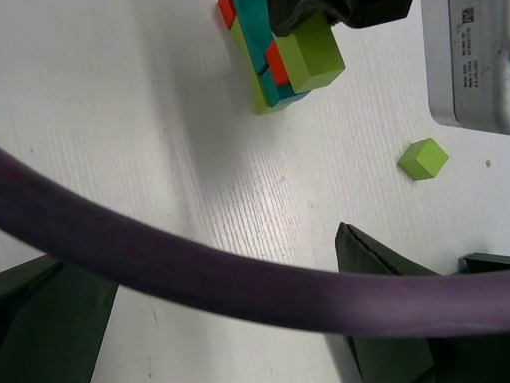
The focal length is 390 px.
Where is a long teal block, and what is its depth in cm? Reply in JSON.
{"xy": [279, 94], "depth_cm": 27.4}
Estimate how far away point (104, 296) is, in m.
0.13
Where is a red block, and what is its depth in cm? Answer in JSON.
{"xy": [225, 4], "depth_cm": 30.4}
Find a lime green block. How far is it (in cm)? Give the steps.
Location: (310, 53)
Endpoints: (284, 64), (336, 44)
Apparent size = sqrt((336 - 284)^2 + (64 - 44)^2) = 56 px
Physical size ≈ 3.4 cm
Distance = focal length * physical size / apparent size = 390 * 3.4 / 56 = 23.7 cm
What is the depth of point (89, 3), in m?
0.30
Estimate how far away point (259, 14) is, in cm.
28.2
